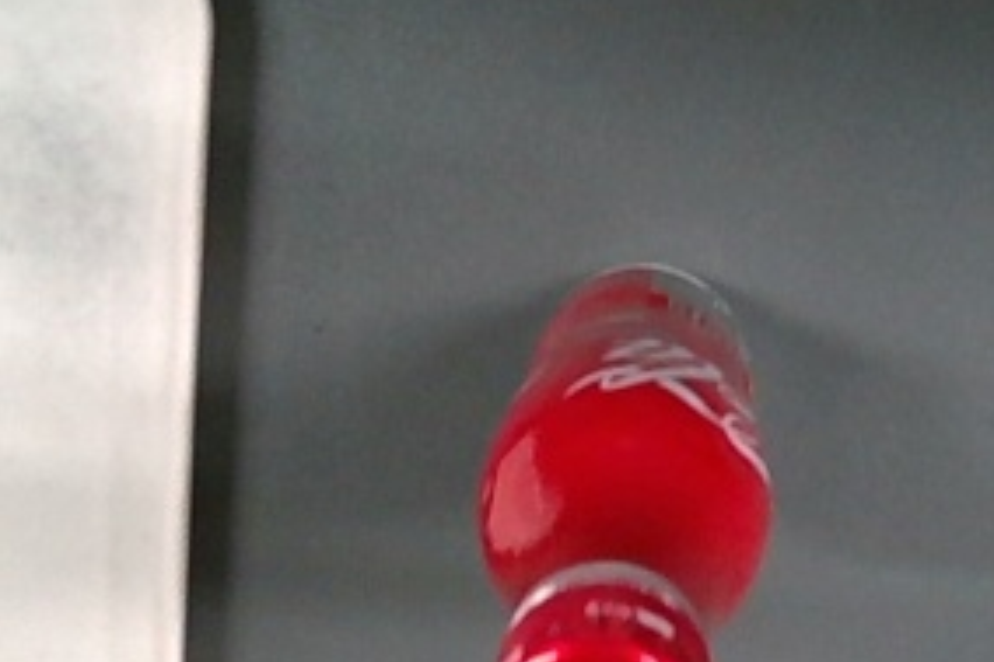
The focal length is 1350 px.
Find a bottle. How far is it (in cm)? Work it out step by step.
Pixel: (624, 478)
Endpoints: (481, 541), (764, 541)
Size in pixels = 764 - 481 = 283 px
True size ≈ 4.6 cm
Distance = focal length · true size / size in pixels = 1350 · 4.6 / 283 = 21.9 cm
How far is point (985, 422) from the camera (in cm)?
34.5
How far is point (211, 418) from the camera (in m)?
0.34
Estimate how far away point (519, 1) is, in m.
0.31
